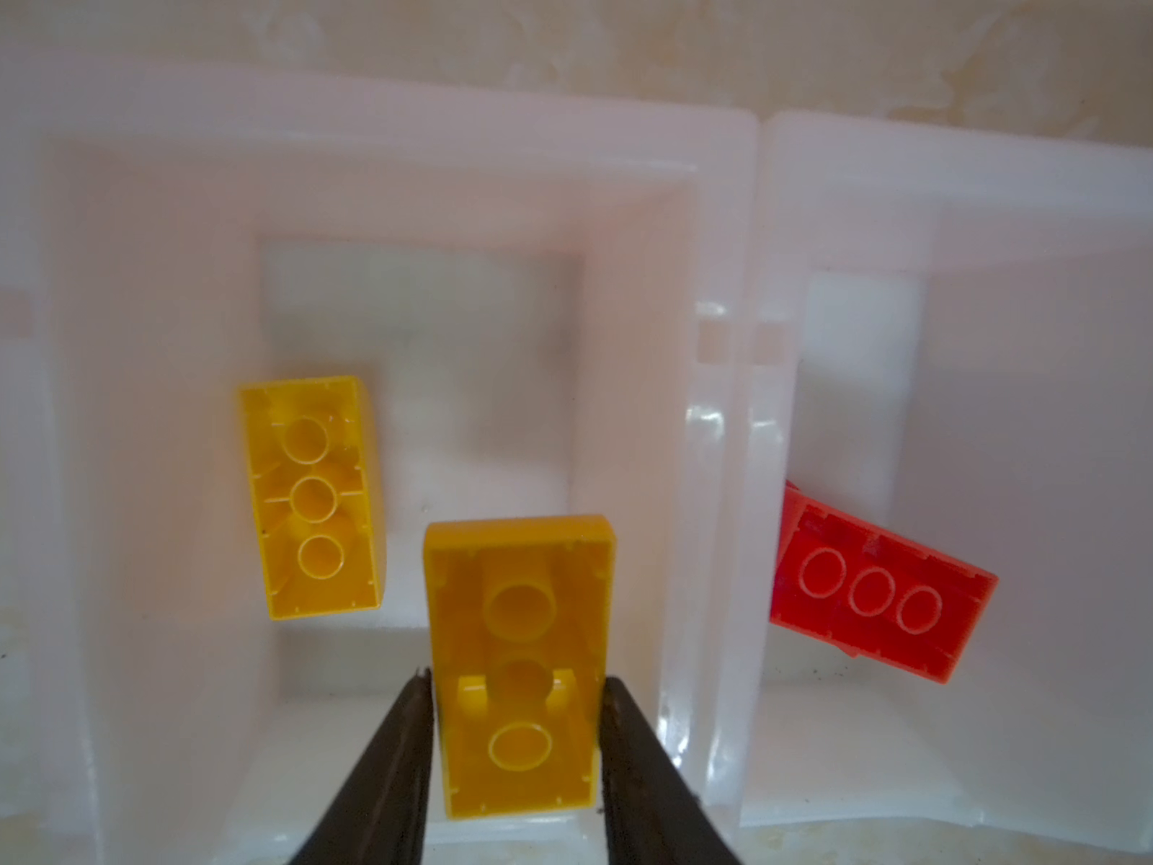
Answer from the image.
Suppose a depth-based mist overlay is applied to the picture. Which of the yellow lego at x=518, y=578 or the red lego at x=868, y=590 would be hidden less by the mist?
the yellow lego
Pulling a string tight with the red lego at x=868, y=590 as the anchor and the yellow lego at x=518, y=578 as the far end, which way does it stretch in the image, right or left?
left
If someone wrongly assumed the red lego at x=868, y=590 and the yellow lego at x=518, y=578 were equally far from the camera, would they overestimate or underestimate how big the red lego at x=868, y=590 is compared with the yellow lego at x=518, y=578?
underestimate
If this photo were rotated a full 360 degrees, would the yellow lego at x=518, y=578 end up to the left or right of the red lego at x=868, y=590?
left
